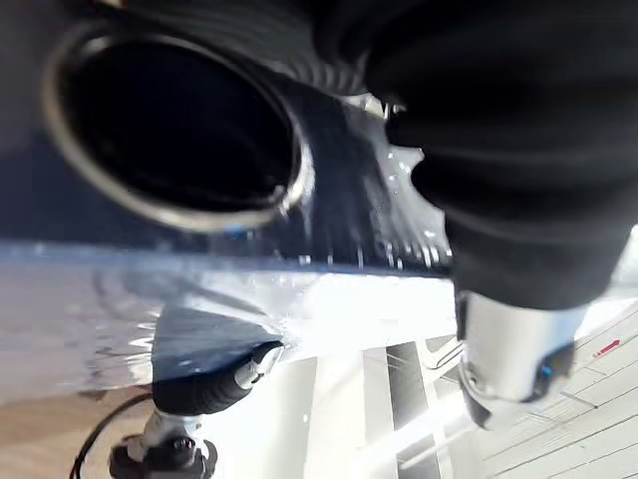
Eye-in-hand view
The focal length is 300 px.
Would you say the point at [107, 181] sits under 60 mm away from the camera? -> No.
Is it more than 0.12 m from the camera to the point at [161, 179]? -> No.
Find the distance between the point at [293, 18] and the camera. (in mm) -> 82 mm.
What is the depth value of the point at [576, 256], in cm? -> 8.1 cm.
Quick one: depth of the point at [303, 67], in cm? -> 11.7 cm.
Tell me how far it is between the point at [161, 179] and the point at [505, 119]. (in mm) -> 96 mm.
